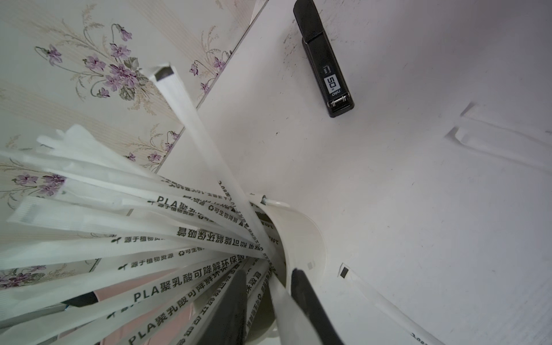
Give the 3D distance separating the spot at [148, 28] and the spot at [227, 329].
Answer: 419 mm
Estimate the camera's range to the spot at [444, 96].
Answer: 207 mm
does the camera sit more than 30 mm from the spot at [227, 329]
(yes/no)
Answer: Yes
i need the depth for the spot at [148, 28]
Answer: 321 mm
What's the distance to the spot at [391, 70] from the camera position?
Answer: 239 mm
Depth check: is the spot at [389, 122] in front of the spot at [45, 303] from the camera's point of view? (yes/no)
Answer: No
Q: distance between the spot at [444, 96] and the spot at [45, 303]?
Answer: 359 mm
